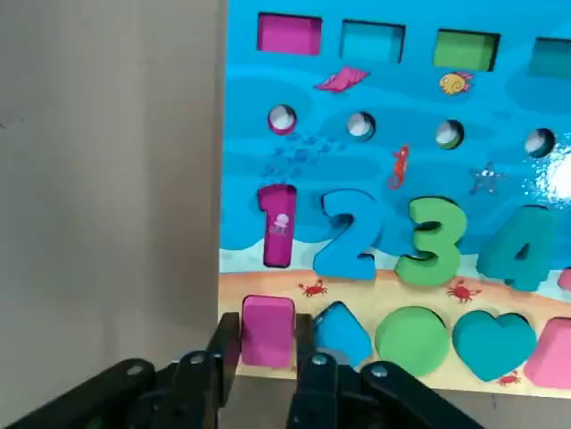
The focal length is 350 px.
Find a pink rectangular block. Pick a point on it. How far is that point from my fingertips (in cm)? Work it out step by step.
Where the fingertips would meet: pixel (268, 332), depth ≈ 15.6 cm
Pink rectangular block: pixel (268, 331), depth ≈ 15.4 cm
Forward = object depth − fingertip depth = 15.4 − 15.6 = -0.2 cm
Right of the fingertips ≈ 0.0 cm
Down from the fingertips ≈ -0.1 cm
Distance = √(forward² + right² + down²) = √((-0.2)² + 0.0² + (-0.1)²) = 0.2 cm
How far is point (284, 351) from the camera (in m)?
0.16
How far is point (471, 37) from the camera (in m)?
0.14
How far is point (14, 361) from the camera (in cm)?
18.3
